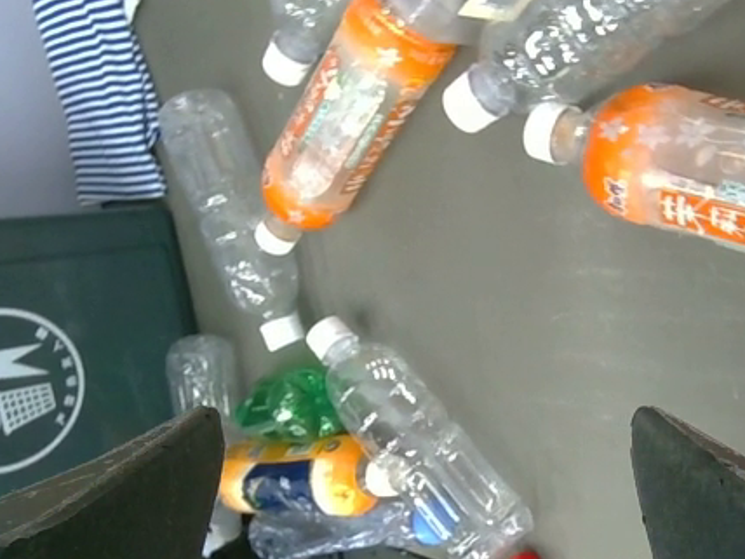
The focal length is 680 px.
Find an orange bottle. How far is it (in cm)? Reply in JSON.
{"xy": [376, 70], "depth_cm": 38.6}
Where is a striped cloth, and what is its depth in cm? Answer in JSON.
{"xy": [98, 65], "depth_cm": 66.7}
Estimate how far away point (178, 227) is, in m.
0.67
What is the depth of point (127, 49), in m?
0.63
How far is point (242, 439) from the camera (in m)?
0.66
